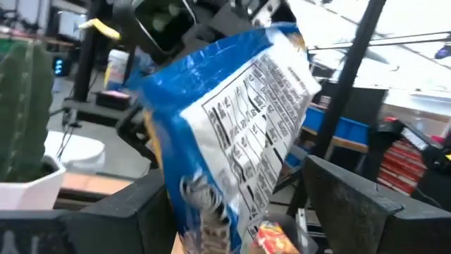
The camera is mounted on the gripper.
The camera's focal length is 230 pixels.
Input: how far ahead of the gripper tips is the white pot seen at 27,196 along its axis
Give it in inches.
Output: 8.3in.
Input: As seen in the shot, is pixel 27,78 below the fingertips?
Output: No.
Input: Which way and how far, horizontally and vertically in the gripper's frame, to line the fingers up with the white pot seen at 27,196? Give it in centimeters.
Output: 33.7cm left / 17.3cm down.
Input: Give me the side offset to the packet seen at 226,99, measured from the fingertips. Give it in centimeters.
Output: 1.0cm left.
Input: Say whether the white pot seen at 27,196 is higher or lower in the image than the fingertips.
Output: Lower.
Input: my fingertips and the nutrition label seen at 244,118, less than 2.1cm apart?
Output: No.
